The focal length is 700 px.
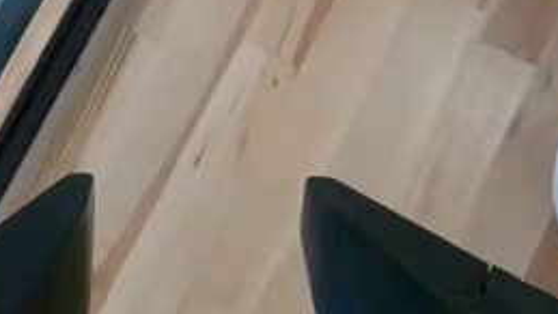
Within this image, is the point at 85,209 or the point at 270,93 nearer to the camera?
the point at 85,209

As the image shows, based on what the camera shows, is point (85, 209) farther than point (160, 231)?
No

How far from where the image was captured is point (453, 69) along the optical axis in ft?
1.610

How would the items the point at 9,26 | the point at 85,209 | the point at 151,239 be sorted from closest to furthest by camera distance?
1. the point at 85,209
2. the point at 151,239
3. the point at 9,26

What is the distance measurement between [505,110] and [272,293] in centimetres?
19.3

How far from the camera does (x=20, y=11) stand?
819mm

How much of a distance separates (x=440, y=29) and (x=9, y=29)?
0.551 meters

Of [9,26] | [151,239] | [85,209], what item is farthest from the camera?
[9,26]

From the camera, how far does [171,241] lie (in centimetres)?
46.6

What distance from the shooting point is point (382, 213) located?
9.7cm

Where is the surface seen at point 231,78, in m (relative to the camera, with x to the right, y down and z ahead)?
(-0.033, -0.054, 0.481)

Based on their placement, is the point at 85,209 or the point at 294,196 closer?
the point at 85,209

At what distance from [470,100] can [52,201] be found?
0.429 meters

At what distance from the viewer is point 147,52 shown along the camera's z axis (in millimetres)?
480

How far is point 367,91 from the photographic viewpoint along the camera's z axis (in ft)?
1.593

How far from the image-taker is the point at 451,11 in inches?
19.51

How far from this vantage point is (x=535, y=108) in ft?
1.608

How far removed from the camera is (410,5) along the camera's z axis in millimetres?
495

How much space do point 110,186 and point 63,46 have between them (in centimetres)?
10.4

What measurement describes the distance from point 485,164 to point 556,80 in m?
0.074

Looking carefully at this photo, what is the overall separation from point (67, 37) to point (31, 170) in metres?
0.097

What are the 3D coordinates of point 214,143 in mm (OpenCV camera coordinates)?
(-45, -10, 476)

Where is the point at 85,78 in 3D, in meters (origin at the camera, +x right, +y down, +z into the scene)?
(-0.136, -0.055, 0.475)
